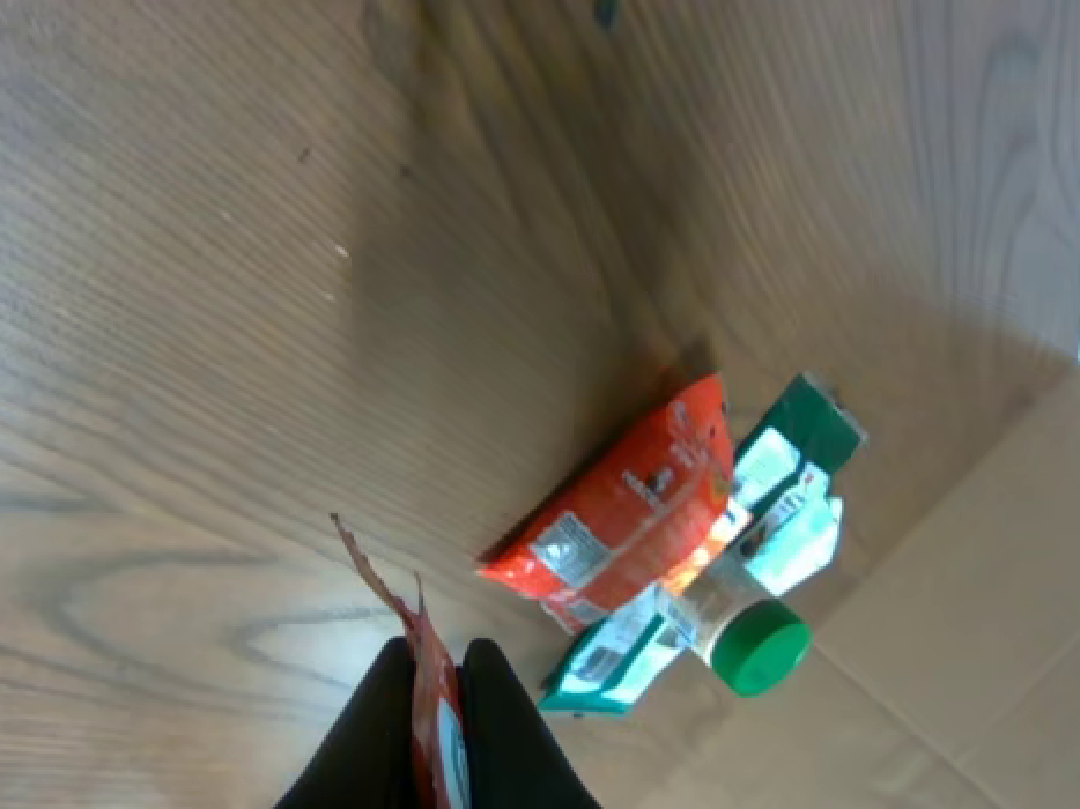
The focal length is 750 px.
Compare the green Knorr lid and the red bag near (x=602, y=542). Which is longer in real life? the red bag
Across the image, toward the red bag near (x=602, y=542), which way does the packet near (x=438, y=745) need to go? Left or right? right
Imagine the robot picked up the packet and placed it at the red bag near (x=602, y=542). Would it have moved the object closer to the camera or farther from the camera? farther
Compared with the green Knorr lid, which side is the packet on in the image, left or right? left
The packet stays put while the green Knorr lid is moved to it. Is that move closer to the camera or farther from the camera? closer
